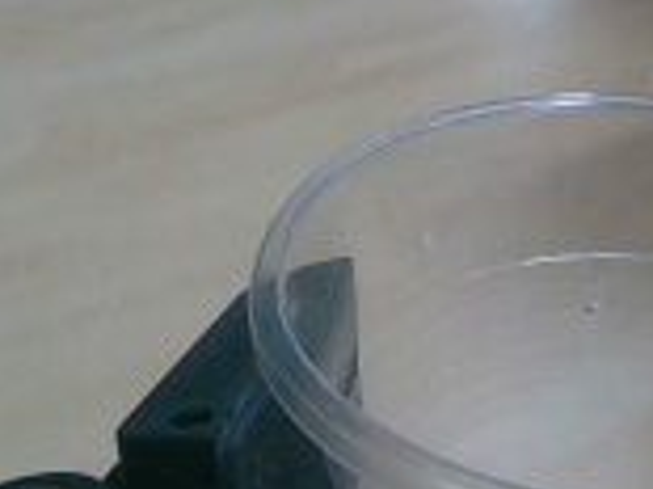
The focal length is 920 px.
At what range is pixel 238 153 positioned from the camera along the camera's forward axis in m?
0.33

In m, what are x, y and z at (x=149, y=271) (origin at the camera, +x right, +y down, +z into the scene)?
(-0.049, 0.008, 0.287)

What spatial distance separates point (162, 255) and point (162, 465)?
0.22 metres

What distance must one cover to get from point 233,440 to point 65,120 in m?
0.30

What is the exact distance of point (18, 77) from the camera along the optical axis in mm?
372

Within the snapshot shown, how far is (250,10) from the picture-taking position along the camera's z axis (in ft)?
1.36

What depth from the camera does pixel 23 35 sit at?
39.8cm

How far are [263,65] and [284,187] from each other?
0.08 m

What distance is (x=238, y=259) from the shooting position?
29.0 cm

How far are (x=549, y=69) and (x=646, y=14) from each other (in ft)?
0.26

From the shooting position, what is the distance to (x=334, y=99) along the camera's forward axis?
1.180ft

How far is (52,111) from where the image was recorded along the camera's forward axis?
35.5 centimetres

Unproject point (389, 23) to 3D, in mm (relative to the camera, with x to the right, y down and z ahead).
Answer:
(29, -96, 407)

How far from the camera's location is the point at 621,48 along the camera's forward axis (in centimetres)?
39.2

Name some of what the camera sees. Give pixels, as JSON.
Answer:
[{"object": "clear plastic cup", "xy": [604, 406]}]
